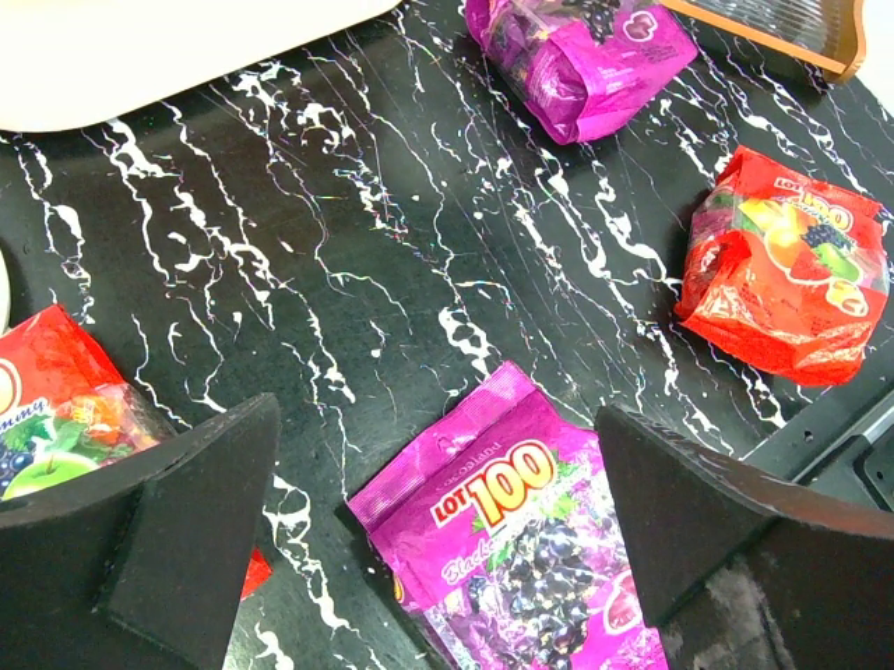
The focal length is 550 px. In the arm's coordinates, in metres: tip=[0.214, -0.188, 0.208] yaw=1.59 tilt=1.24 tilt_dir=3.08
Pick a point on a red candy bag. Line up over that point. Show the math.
Red candy bag: pixel (787, 264)
Going straight down, the gripper lands at: (374, 478)
Offset right in the image ≈ 0.288 m
Offset up in the image ≈ 0.161 m
Image right, in the arm's axes = (cos(yaw), sin(yaw)) = (cos(1.59), sin(1.59)) = (-0.019, 1.000)
Image up, in the arm's axes = (-sin(yaw), cos(yaw)) = (-1.000, -0.019)
Move = offset right * image right + offset up * image up = 0.288 * (-0.019, 1.000) + 0.161 * (-1.000, -0.019) = (-0.166, 0.285) m
Goal = tip + move = (0.214, -0.188) + (-0.166, 0.285) = (0.048, 0.097) m
Distance to move = sqrt((-0.166)^2 + 0.285^2) = 0.330 m
Lined up before moving (within 0.02 m)? 0.330 >= 0.02, so no
